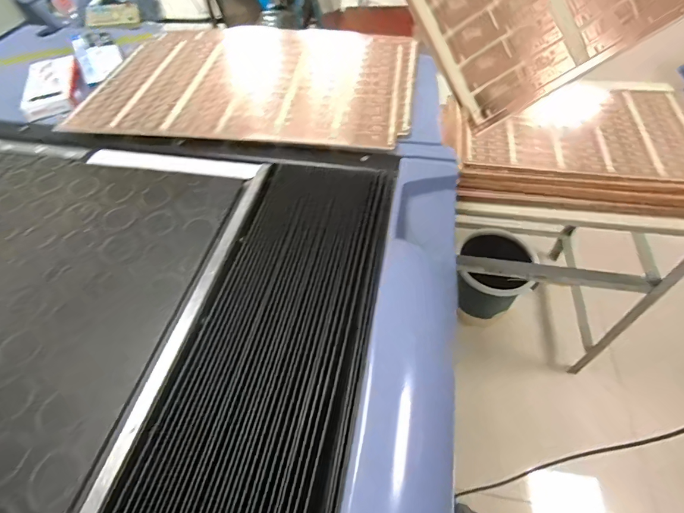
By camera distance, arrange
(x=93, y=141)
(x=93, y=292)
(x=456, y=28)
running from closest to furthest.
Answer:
(x=456, y=28) → (x=93, y=292) → (x=93, y=141)

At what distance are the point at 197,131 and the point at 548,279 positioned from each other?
0.822m

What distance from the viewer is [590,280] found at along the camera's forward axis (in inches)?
35.49

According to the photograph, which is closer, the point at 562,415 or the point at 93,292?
the point at 93,292

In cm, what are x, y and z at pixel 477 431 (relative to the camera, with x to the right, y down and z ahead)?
(45.0, 58.1, 127.8)

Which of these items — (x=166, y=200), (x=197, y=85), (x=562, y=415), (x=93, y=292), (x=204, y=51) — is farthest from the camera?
(x=562, y=415)

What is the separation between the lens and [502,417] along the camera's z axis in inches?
51.02

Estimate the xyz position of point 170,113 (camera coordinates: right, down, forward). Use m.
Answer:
(-0.263, -0.219, 0.584)

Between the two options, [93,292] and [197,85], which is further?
[197,85]

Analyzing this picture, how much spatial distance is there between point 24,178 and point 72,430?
386 mm

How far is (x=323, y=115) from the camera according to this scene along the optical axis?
22.48 inches

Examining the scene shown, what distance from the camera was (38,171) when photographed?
1.766ft

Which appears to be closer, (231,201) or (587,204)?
(231,201)

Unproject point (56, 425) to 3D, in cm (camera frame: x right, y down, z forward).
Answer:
(-24.8, 14.7, 33.5)

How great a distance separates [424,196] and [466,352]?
1000mm

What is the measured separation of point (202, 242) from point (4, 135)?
411 millimetres

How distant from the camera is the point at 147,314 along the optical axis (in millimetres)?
408

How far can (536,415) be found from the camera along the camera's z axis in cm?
128.6

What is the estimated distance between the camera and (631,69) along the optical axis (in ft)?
2.853

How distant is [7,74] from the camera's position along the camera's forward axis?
0.725 m

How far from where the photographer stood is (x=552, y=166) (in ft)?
2.330

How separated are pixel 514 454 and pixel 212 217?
1.262 m

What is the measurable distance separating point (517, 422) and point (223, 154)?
1.273m
